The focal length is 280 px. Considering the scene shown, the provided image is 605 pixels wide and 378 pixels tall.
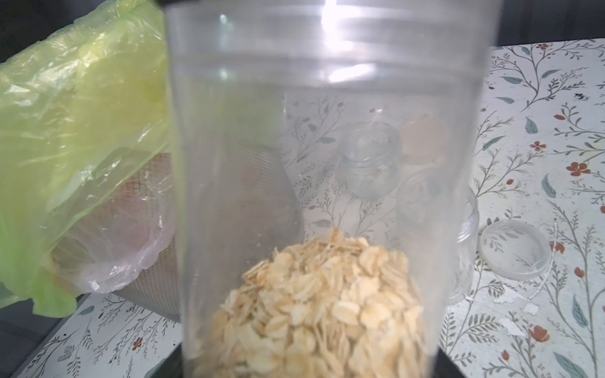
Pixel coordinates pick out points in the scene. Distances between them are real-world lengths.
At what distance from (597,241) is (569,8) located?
380mm

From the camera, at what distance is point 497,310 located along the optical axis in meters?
0.253

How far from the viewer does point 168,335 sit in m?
0.362

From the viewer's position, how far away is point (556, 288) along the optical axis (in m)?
0.247

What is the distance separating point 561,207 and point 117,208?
1.301 ft

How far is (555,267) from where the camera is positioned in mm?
256

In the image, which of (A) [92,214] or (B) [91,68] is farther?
(A) [92,214]

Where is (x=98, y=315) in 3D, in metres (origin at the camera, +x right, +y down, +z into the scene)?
(-0.307, 0.177, 0.428)

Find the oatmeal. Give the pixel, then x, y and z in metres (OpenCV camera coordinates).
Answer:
[315, 330], at (0.003, 0.028, 0.061)

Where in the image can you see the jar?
[328,102]

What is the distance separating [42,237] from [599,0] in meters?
0.695

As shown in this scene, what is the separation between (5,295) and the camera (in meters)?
0.183

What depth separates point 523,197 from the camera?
30.4 centimetres

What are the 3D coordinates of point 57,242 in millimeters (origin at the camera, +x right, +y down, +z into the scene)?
(-137, 28, 158)

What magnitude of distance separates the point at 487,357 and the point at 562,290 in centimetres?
8.8

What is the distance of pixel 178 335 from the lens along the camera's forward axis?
0.355 m

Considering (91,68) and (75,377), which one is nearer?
(91,68)

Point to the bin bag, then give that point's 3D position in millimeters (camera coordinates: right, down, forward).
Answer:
(35, 124), at (-126, -29, 131)

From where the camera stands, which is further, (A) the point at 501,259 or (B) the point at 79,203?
(A) the point at 501,259

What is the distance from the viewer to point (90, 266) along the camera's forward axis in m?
0.190
